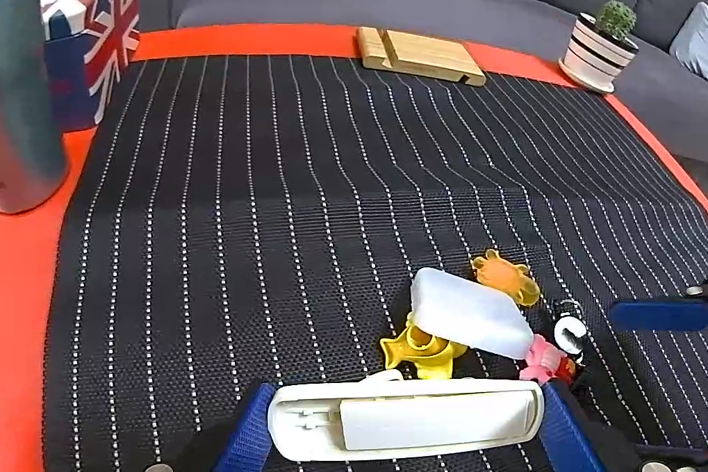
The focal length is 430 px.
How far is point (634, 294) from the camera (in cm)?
28.0
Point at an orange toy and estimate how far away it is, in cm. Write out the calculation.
Pixel: (497, 271)
Edge pixels: (473, 258), (540, 294)
Apparent size = sqrt((540 - 473)^2 + (294 - 258)^2) = 76 px
True size ≈ 4.5 cm
Depth = focal length * true size / apparent size = 430 * 4.5 / 76 = 25.5 cm
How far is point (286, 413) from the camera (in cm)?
10.7
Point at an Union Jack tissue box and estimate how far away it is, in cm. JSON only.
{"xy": [92, 23], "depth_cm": 19.0}
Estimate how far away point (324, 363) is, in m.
0.192
